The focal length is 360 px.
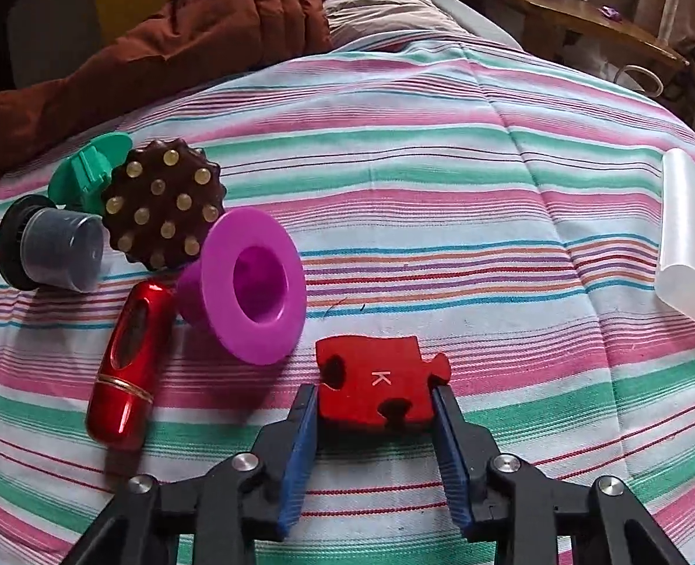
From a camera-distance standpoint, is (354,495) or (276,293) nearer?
(354,495)

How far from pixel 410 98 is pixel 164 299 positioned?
0.711 ft

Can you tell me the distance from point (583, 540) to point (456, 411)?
54 mm

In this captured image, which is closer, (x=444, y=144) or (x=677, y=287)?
(x=677, y=287)

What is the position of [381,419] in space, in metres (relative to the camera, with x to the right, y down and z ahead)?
(0.010, 0.043, 0.107)

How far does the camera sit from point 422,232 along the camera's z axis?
170mm

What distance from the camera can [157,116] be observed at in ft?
0.843

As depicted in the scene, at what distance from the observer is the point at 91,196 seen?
0.176 meters

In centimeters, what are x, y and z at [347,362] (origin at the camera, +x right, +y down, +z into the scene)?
(0.0, 2.7, 11.9)

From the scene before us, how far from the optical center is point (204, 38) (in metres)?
0.266

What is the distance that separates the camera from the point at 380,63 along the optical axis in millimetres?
280

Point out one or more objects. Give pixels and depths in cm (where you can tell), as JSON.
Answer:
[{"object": "red tube", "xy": [129, 368], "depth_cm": 11.6}, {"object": "brown studded disc", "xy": [164, 204], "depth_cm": 14.3}, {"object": "green lid", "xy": [94, 169], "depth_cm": 17.9}, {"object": "purple funnel", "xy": [245, 286], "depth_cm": 13.0}, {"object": "clear sleeve", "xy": [688, 237]}, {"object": "grey cup", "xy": [53, 248]}]

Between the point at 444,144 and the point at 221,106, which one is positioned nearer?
the point at 444,144

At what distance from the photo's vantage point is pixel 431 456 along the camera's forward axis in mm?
112

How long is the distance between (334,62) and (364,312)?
9.78 inches

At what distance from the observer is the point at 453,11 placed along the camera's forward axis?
0.455 meters

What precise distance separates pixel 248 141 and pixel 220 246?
14.0cm

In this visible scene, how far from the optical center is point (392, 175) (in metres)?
0.192
